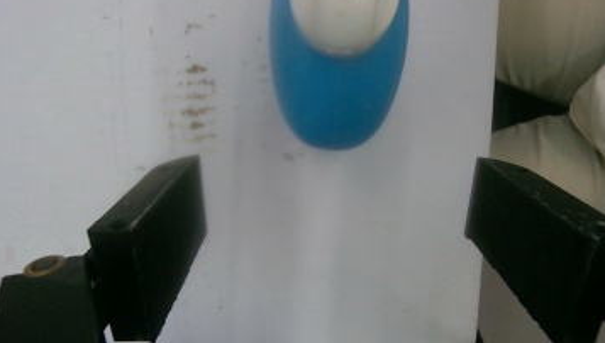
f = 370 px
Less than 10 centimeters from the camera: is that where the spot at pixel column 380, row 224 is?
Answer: no
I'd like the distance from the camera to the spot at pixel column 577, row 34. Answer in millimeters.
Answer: roughly 399 millimeters
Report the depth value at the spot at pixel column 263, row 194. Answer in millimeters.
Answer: roughly 308 millimeters
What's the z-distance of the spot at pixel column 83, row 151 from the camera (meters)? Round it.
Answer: roughly 0.31 meters
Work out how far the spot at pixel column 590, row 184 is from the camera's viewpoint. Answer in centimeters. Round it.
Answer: roughly 41 centimeters
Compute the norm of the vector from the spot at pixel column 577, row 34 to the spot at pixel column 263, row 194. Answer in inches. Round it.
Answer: roughly 15 inches
